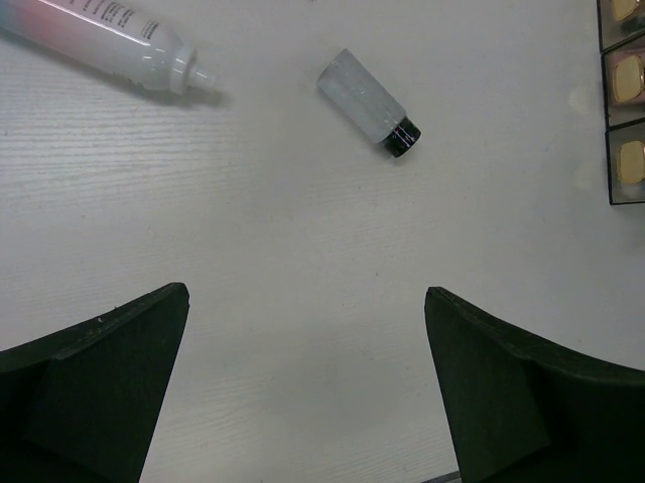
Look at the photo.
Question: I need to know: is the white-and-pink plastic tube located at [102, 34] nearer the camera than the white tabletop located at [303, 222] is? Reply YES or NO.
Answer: YES

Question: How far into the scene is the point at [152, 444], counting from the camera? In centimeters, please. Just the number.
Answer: 29.3

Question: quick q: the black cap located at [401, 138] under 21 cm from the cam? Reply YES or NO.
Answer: NO

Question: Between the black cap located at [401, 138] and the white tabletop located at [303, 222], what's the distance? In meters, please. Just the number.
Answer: 0.103

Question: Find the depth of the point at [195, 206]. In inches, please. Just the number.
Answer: 11.8

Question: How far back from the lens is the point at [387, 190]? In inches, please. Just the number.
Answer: 13.4

